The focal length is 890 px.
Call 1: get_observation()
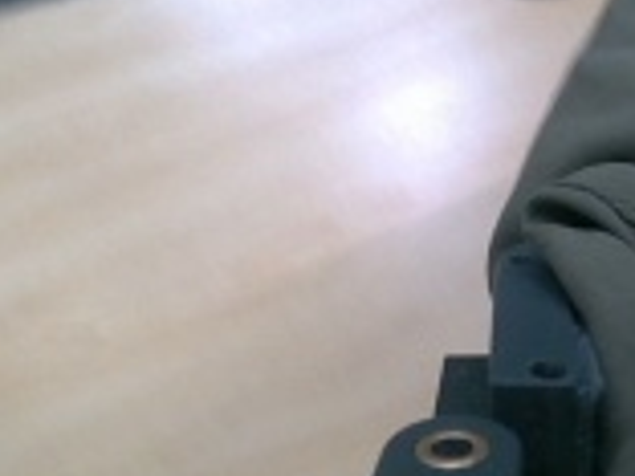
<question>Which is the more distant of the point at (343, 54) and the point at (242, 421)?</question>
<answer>The point at (343, 54)</answer>
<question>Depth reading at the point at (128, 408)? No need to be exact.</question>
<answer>24 cm</answer>
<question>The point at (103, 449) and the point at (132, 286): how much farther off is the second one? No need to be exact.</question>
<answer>4 cm</answer>
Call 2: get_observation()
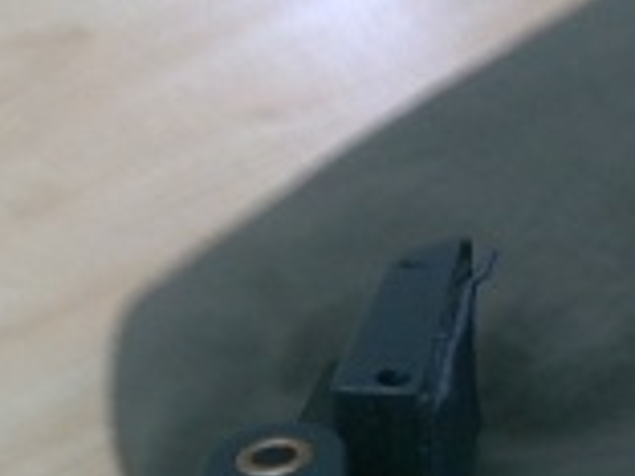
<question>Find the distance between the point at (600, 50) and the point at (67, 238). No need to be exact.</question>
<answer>12 cm</answer>
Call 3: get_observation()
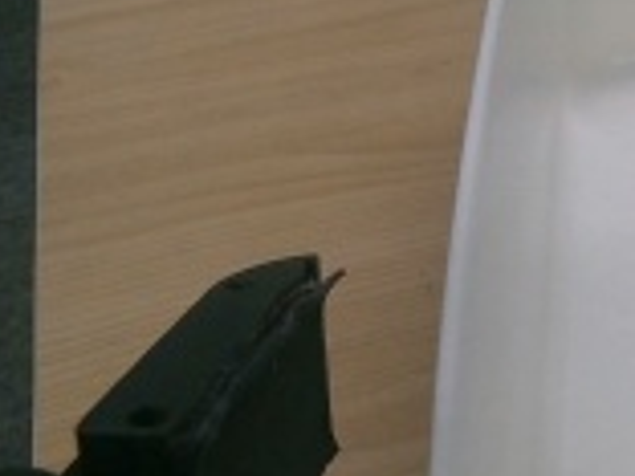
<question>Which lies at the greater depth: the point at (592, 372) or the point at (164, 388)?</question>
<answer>The point at (592, 372)</answer>
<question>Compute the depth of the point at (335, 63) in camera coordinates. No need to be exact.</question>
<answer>33 cm</answer>
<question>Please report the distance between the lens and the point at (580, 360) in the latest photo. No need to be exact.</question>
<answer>22 cm</answer>
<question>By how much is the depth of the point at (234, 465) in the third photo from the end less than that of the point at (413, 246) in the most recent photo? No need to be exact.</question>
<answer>4 cm</answer>
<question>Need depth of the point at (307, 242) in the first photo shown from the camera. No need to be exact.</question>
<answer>28 cm</answer>
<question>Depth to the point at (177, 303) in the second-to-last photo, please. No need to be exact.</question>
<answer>16 cm</answer>
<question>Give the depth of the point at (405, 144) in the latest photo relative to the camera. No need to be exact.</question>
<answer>29 cm</answer>
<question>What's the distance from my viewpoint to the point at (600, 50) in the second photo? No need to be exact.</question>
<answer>19 cm</answer>
